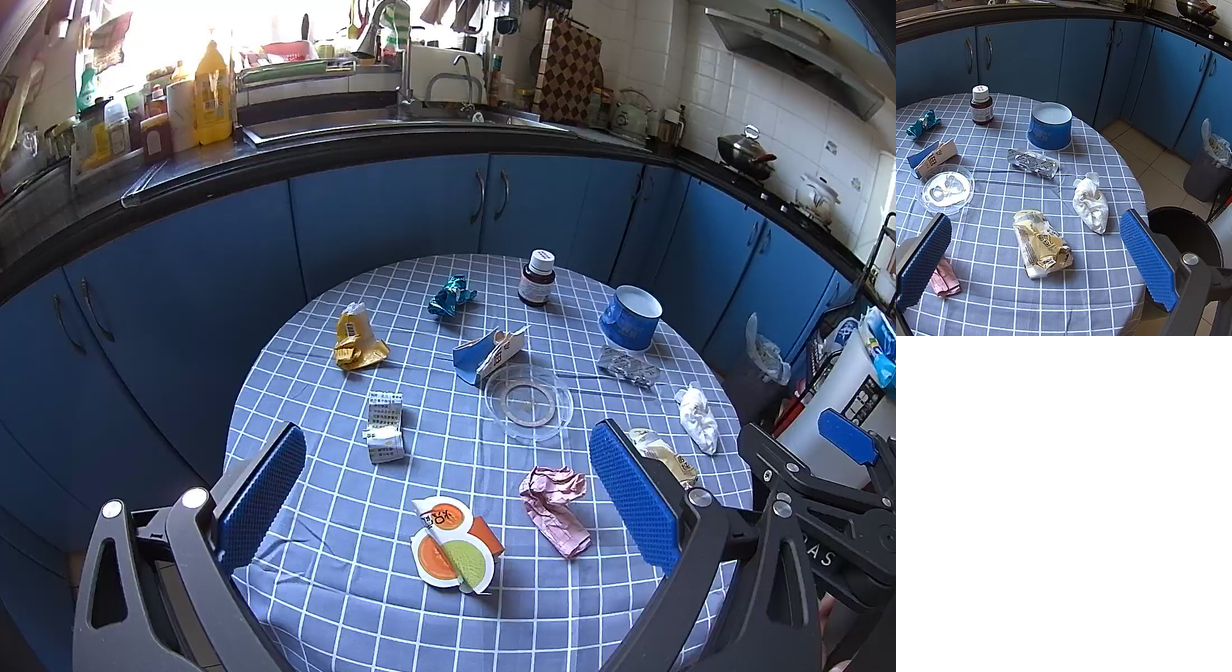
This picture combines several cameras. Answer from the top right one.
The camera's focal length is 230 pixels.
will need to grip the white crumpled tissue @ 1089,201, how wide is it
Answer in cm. It measures about 4.6 cm.
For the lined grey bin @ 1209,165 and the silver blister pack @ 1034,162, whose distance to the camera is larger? The lined grey bin is more distant.
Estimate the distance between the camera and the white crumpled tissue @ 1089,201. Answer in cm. It's about 29.3 cm away.
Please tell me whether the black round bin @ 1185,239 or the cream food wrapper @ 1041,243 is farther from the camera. The black round bin sits farther back.
